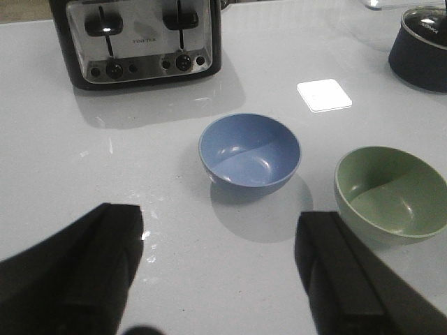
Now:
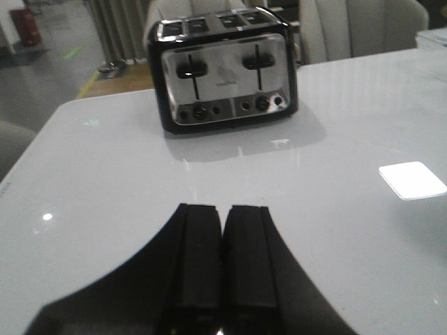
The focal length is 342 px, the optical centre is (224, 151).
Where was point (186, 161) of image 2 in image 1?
[99, 127]
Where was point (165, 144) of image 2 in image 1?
[74, 103]
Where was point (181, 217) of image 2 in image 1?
on the gripper
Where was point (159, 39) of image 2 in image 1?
out of view
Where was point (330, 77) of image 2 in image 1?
[256, 23]
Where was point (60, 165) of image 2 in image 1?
out of view
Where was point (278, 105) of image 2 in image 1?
[200, 65]
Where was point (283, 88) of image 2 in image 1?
[206, 48]
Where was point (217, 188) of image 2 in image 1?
[135, 163]
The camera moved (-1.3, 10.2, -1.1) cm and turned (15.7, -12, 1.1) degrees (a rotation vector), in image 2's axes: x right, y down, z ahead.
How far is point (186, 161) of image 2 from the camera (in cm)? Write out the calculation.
Match in image 1: (99, 127)
Lens distortion: small
With the camera's turn undone = (99, 127) rotated by (-15.7, 12, -1.1) degrees = (175, 223)
Disparity in y = 223 - 161 = 62 px
Pixels from centre = 223 - 151 = 72 px
Depth = (focal length × move down - pixels from centre × move ahead) / disparity = (342 × 10.2 - 72 × (-1.1)) / 62 = (3488.4 - (-79.2)) / 62 = 3567.6 / 62 = 57.5 cm
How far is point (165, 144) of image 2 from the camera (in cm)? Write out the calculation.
Match in image 1: (74, 103)
Lens distortion: small
With the camera's turn undone = (74, 103) rotated by (-15.7, 12, -1.1) degrees = (154, 200)
Disparity in y = 200 - 144 = 56 px
Pixels from centre = 200 - 151 = 49 px
Depth = (focal length × move down - pixels from centre × move ahead) / disparity = (342 × 10.2 - 49 × (-1.1)) / 56 = (3488.4 - (-53.9)) / 56 = 3542.3 / 56 = 63.3 cm
